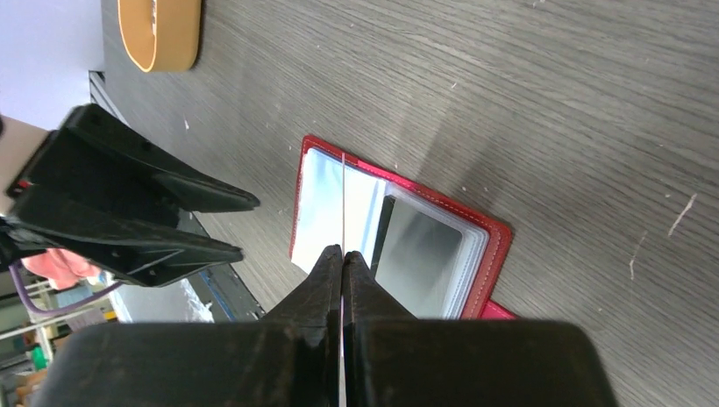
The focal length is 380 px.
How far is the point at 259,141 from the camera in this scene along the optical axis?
0.321 metres

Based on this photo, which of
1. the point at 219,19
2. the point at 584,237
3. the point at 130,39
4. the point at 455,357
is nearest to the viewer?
the point at 455,357

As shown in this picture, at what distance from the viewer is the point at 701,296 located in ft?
0.443

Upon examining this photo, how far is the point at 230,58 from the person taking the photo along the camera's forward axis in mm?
329

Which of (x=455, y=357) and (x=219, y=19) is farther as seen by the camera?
(x=219, y=19)

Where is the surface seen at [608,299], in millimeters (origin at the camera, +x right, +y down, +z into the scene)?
(102, 39, 156)

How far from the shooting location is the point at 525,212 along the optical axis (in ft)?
0.570

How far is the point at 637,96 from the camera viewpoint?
0.452 feet

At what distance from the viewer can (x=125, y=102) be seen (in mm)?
565

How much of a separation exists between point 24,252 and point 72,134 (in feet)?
0.404

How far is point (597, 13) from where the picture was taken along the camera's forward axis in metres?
0.142

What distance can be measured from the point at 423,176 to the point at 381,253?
0.174 feet

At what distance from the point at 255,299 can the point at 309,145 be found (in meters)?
0.190

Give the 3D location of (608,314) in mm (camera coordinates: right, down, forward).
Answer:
(103, 46, 156)

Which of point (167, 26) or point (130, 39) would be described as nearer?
point (167, 26)

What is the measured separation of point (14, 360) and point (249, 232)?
479.5cm

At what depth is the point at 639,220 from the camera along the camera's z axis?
0.144 meters

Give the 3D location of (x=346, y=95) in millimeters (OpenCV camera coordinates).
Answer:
(-8, -68, 239)

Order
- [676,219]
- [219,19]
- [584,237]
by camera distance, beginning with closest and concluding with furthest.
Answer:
[676,219] < [584,237] < [219,19]

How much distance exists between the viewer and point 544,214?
16.8 cm

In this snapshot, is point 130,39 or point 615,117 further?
point 130,39

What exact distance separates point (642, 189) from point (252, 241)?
0.307m

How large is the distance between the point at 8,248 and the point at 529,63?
34.9cm
